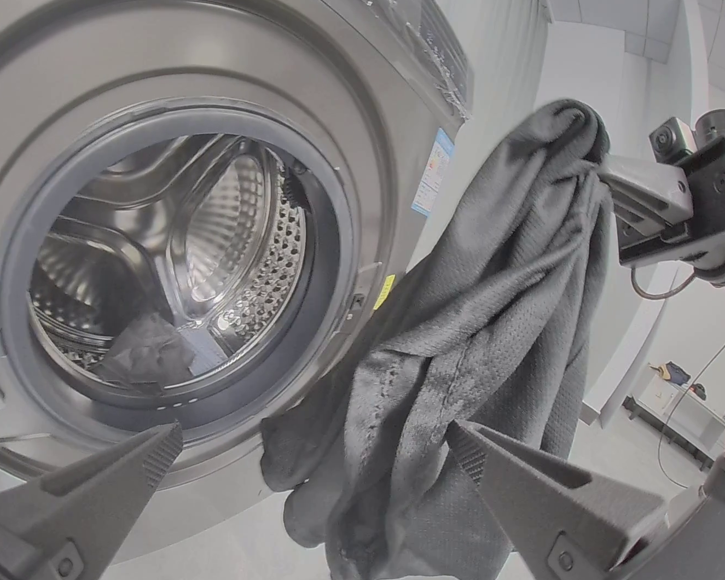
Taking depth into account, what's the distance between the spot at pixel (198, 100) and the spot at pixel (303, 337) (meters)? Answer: 0.28
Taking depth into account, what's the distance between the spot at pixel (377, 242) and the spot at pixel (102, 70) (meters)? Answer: 0.31
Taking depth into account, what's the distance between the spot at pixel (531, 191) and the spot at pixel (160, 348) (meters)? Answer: 0.41
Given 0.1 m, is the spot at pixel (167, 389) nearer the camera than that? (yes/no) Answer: No
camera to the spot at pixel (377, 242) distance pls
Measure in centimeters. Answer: 35
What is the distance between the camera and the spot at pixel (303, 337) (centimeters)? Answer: 35
